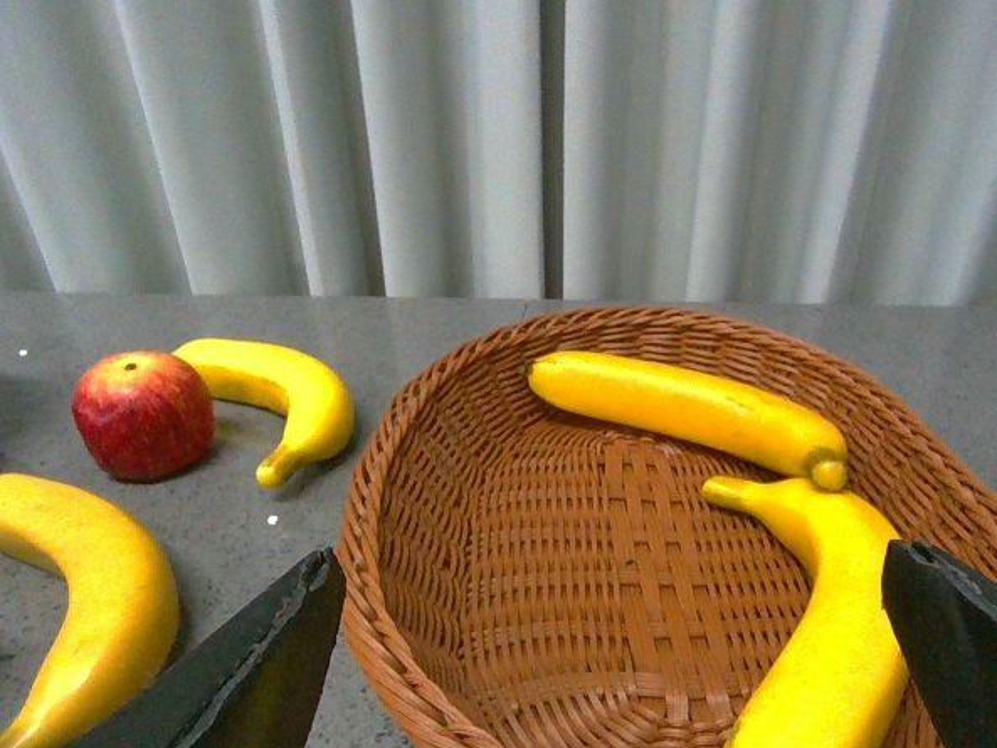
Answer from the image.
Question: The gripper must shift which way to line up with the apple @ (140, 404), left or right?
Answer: left

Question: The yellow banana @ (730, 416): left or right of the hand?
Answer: right

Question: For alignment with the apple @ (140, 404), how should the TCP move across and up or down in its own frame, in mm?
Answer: 226 millimeters to the left, 108 millimeters down

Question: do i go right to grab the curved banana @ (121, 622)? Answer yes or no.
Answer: no

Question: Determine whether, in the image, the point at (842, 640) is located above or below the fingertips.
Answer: below

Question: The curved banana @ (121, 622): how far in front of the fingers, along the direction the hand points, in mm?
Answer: 99 millimeters

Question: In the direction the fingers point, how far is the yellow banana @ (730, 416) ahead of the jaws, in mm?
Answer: 230 millimeters

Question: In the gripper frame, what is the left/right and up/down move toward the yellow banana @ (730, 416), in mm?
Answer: 92 millimeters to the right, 109 millimeters down

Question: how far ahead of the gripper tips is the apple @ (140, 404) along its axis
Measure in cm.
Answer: 23.9 centimeters

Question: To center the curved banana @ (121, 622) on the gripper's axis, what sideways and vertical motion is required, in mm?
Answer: 164 millimeters to the left, 123 millimeters down

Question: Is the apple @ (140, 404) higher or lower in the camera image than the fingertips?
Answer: higher

